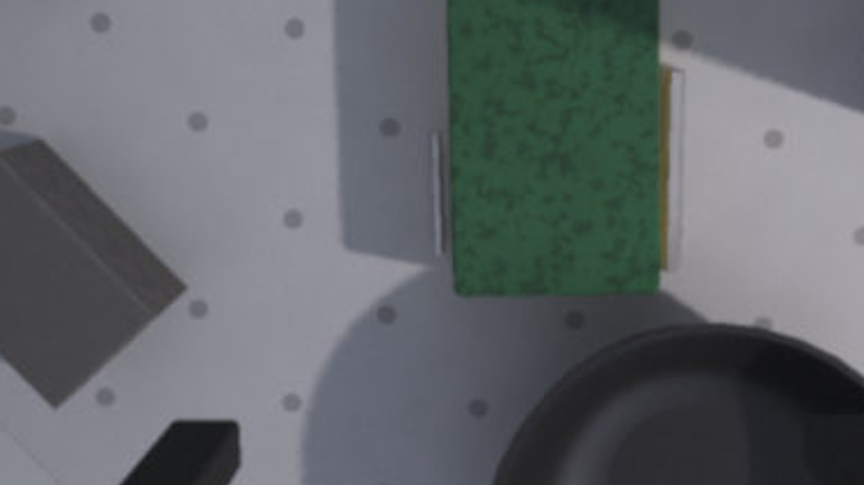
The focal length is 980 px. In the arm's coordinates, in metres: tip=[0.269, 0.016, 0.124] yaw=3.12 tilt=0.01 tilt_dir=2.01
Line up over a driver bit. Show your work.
Driver bit: at (437, 193)
Spot straight below the gripper: (515, 184)
Error right in the picture ~ -0.029 m
Error up in the picture ~ -0.008 m
Picture right, in the arm's axes = (cos(yaw), sin(yaw)) = (cos(3.12), sin(3.12)) = (-1.000, 0.022)
Picture up, in the arm's axes = (-sin(yaw), cos(yaw)) = (-0.022, -1.000)
Move = error right * picture right + error up * picture up = -0.029 * (-1.000, 0.022) + (-0.008) * (-0.022, -1.000) = (0.029, 0.007) m
Goal = tip + move = (0.269, 0.016) + (0.029, 0.007) = (0.298, 0.023) m
Length of the move = sqrt(0.029**2 + 0.007**2) = 0.030 m
Lined up already (within 0.02 m)? 0.030 >= 0.02, so no
